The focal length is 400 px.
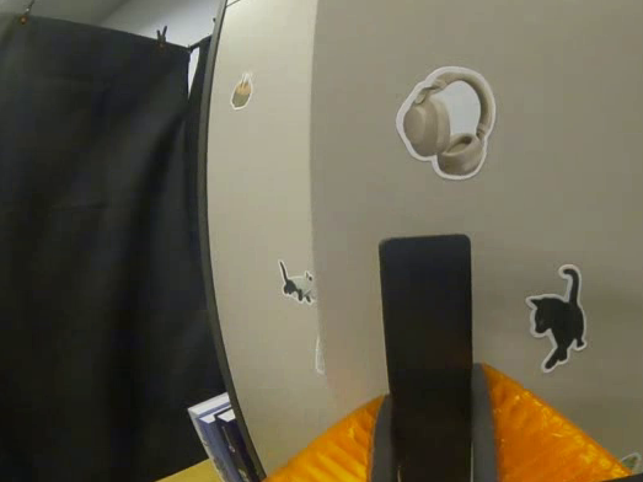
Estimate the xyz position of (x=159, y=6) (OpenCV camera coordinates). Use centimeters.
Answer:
(-80.4, -111.0, 134.3)

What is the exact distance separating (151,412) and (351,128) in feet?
3.941

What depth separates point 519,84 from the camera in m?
0.115

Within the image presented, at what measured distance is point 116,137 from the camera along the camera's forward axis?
0.988 meters

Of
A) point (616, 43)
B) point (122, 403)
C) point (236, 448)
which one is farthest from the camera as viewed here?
point (122, 403)

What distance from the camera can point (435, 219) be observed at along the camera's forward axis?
0.408 feet

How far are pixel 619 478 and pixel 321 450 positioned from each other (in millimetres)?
82

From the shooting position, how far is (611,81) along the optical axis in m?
0.105

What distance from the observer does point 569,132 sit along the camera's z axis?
0.372 ft

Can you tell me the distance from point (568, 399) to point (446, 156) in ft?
0.375

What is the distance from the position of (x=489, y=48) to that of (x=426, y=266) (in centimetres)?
9.0

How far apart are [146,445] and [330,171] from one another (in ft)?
4.054

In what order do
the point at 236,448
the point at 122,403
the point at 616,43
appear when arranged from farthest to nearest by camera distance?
the point at 122,403
the point at 236,448
the point at 616,43

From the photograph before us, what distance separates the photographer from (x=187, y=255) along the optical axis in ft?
3.622

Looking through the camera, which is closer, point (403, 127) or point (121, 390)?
point (403, 127)

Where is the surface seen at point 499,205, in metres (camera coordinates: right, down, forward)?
(0.060, -0.014, 0.123)

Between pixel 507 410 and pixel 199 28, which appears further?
pixel 199 28

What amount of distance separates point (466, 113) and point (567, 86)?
41mm

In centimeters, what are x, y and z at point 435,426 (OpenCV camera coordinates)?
(3.4, 7.0, 11.3)

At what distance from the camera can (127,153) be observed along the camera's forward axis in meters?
1.004

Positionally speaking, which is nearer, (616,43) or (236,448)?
(616,43)

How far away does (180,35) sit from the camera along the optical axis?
3.811 ft

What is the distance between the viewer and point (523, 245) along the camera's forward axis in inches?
4.85
